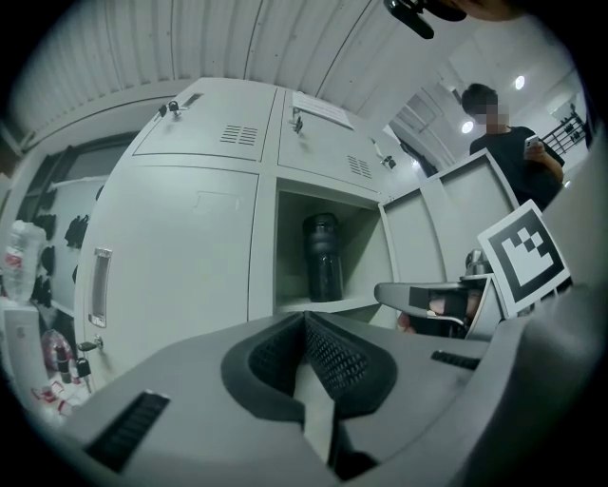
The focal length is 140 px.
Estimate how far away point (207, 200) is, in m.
0.18
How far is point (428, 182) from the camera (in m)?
0.22
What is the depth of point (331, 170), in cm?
29.1
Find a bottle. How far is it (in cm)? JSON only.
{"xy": [323, 256], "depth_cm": 30.1}
